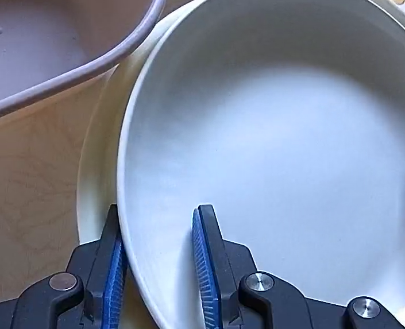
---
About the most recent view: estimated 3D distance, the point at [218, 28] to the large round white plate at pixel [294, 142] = 5.9 cm.
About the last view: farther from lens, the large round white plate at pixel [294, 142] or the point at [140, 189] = The large round white plate at pixel [294, 142].
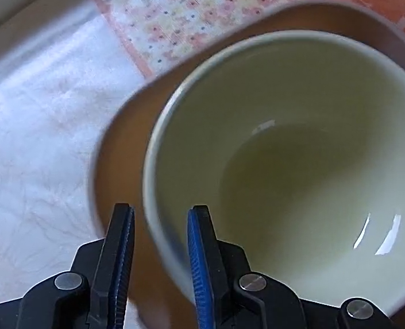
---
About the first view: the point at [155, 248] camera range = 11.3 cm.
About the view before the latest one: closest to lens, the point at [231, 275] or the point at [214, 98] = The point at [231, 275].
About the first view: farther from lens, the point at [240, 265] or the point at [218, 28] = The point at [218, 28].
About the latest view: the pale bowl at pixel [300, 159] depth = 15.1 cm.
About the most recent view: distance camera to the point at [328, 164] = 14.8 cm.
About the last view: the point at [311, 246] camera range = 14.7 cm.
